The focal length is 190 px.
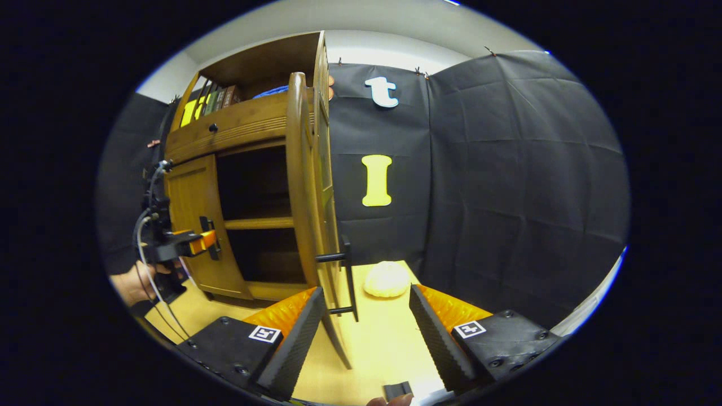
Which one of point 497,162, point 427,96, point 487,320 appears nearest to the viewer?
point 487,320

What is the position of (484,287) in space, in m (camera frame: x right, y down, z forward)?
(0.611, 0.457, 0.669)

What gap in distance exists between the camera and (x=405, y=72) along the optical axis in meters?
0.887

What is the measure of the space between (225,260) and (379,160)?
90.6 centimetres

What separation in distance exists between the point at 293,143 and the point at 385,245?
3.508 feet

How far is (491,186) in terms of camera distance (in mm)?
650

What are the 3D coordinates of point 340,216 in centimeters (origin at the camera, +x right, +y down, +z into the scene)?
(-12.4, 6.1, 102.8)

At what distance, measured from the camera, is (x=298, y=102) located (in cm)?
10.3

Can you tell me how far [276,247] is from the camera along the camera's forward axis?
79.3 cm

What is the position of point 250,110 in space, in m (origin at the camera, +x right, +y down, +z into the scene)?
(-0.288, -0.284, 0.335)

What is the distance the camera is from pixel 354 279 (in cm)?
76.8

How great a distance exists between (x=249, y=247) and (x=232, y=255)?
0.398m

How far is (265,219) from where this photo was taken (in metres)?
0.450

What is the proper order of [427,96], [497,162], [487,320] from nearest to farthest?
1. [487,320]
2. [497,162]
3. [427,96]

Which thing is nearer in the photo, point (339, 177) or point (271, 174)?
point (271, 174)

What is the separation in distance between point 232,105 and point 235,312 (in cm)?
81.7

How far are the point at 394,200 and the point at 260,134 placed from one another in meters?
0.835

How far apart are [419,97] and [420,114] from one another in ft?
0.513

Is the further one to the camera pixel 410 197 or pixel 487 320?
pixel 410 197

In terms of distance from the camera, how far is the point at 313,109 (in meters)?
0.359

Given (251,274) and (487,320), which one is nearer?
(487,320)

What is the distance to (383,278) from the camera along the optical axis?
0.600m

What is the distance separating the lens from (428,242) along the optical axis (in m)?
1.114
